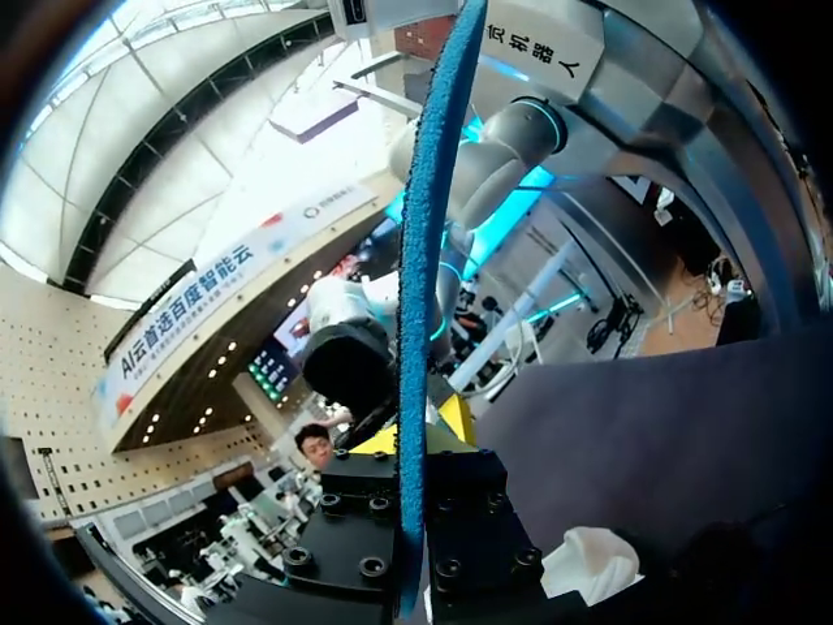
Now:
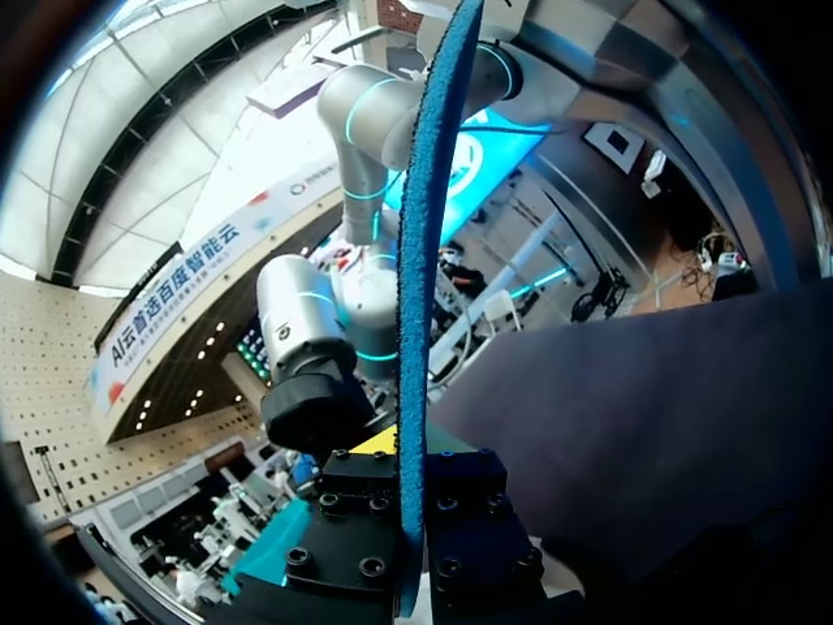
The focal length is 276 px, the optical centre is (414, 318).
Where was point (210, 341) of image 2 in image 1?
[221, 360]
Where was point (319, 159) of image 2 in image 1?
[333, 183]
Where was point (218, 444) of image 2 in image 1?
[226, 463]
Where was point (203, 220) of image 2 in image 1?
[217, 239]
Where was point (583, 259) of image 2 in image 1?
[598, 286]
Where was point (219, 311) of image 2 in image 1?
[231, 331]
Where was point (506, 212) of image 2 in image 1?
[521, 239]
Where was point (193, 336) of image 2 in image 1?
[204, 354]
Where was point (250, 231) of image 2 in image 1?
[264, 252]
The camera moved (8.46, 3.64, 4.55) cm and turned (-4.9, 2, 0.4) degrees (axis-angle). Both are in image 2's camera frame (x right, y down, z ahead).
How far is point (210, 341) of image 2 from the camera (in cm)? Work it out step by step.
In image 1: (221, 360)
Lens distortion: too large to triangulate
Estimated depth ≈ 577.3 cm
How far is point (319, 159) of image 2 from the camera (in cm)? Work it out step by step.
In image 1: (333, 183)
Lens distortion: too large to triangulate
Estimated depth ≈ 577.7 cm
